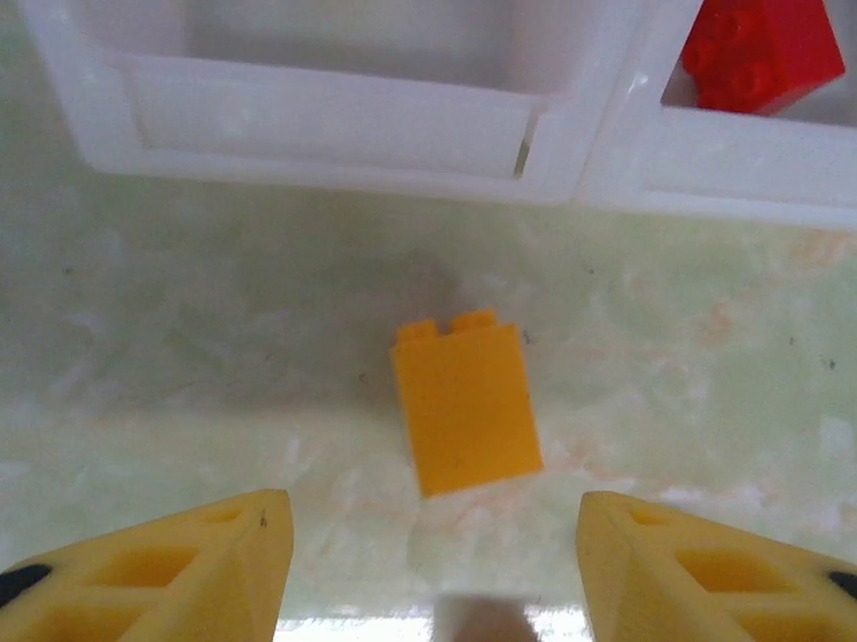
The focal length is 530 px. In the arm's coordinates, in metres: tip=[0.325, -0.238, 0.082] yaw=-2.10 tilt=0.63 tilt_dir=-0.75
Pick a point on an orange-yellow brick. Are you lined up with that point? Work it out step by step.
Orange-yellow brick: pixel (462, 377)
Spot straight below the gripper: (414, 456)
Error right in the picture ≈ 0.012 m
Error up in the picture ≈ 0.020 m
Picture right, in the arm's axes = (cos(yaw), sin(yaw)) = (cos(-2.10), sin(-2.10)) = (-0.505, -0.863)
Picture up, in the arm's axes = (-sin(yaw), cos(yaw)) = (0.863, -0.505)
Move = error right · picture right + error up · picture up = 0.012 · (-0.505, -0.863) + 0.020 · (0.863, -0.505) = (0.011, -0.020) m
Goal = tip + move = (0.325, -0.238) + (0.011, -0.020) = (0.336, -0.258) m
Length of the move = √(0.011² + (-0.020)²) = 0.023 m
Lined up (within 0.02 m)? 0.023 ≥ 0.02, so no
